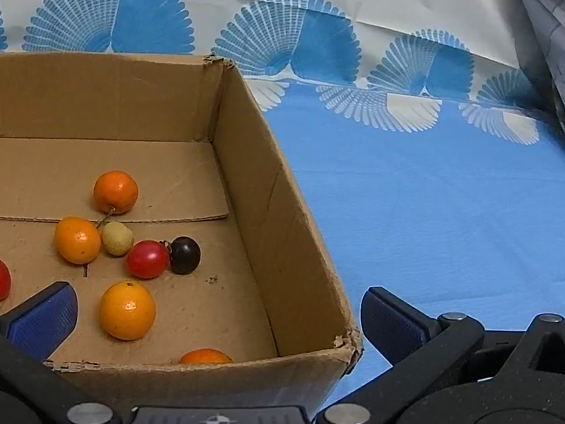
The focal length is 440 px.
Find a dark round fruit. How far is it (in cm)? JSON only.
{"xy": [183, 251], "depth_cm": 33.6}
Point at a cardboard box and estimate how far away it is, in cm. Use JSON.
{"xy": [4, 153], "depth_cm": 43.6}
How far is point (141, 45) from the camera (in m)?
0.663
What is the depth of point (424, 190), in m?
0.524
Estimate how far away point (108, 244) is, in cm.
34.0
